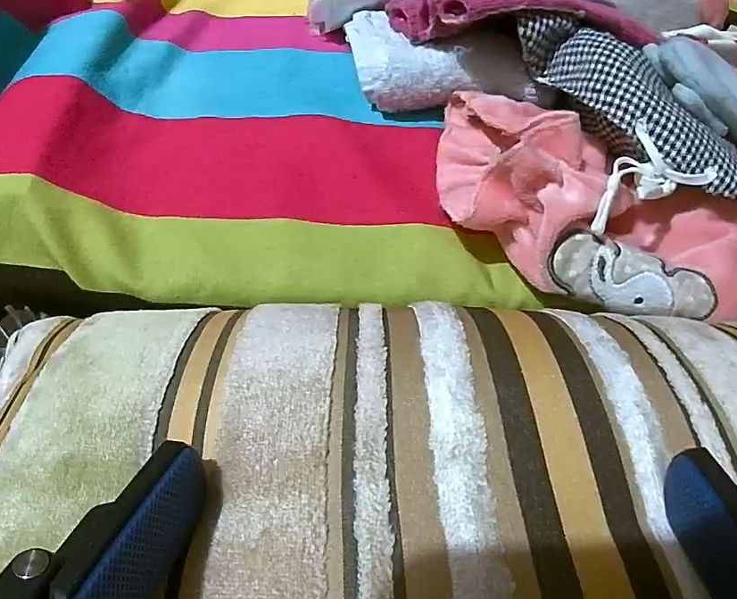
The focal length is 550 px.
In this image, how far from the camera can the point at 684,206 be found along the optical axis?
0.210 m

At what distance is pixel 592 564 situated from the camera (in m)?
0.098

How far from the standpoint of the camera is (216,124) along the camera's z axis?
10.31 inches

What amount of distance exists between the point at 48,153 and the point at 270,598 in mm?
216

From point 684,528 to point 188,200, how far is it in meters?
0.222

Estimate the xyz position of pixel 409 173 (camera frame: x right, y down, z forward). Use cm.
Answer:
(1.8, -5.8, 25.0)

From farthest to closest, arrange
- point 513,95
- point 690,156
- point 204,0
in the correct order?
point 204,0 > point 513,95 > point 690,156

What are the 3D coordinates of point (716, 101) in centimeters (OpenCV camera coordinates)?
(16.7, -9.7, 21.5)

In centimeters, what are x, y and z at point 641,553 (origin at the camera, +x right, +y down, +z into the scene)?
(5.7, 5.5, 9.8)

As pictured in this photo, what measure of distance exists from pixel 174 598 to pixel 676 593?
0.104 meters

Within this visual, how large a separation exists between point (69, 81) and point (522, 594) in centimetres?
29.0

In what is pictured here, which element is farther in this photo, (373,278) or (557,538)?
(373,278)

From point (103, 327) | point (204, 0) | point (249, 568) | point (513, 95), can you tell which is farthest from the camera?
point (204, 0)

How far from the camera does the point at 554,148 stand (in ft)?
0.671

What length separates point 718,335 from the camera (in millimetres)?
152

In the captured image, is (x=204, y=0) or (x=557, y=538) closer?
(x=557, y=538)

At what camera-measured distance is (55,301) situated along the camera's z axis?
0.726 ft

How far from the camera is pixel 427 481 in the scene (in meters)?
0.115

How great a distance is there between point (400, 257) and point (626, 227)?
0.097m

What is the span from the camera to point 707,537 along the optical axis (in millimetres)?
86

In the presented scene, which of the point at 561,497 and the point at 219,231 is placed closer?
the point at 561,497

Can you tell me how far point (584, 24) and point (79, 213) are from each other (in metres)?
0.257

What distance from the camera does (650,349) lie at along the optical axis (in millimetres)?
144
